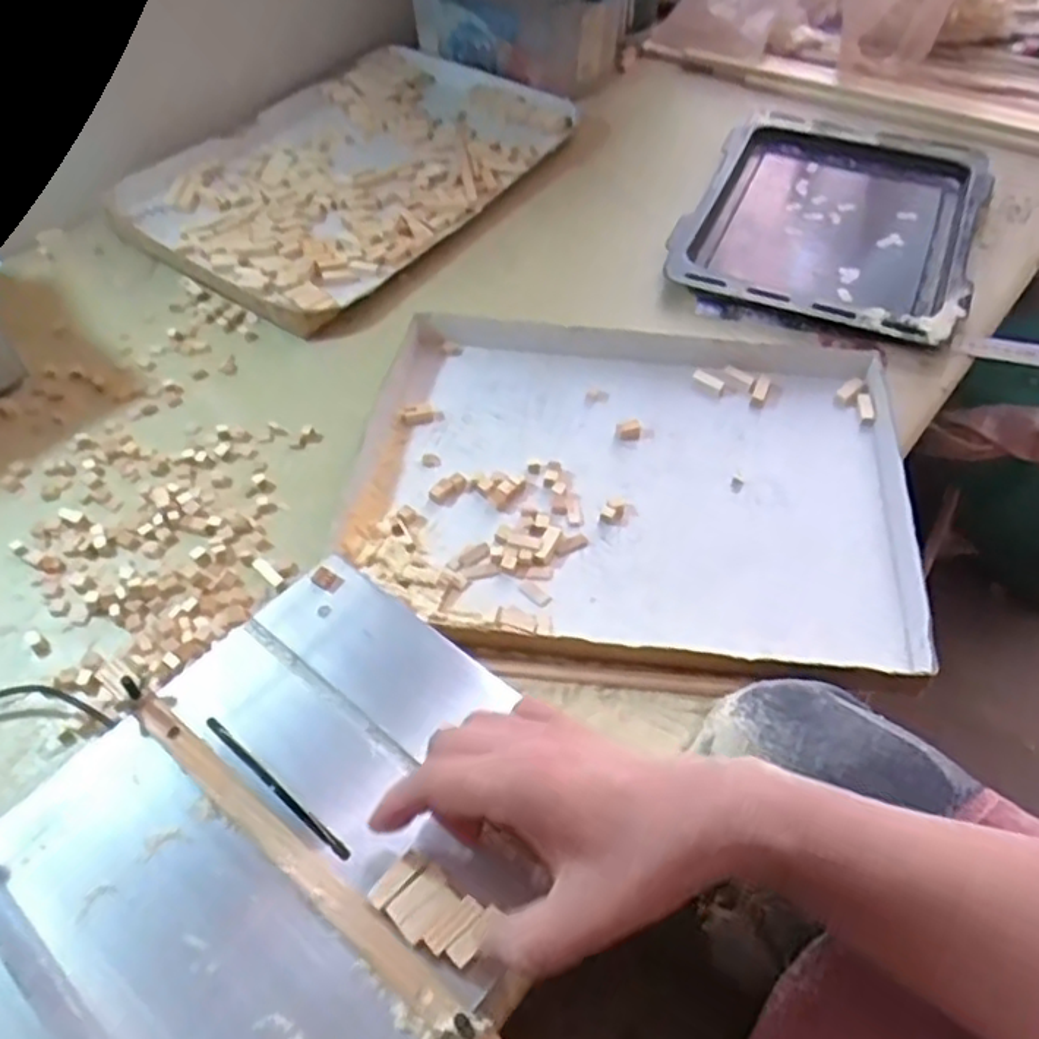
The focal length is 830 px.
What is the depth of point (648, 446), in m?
0.609
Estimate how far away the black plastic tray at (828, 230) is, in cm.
85.7
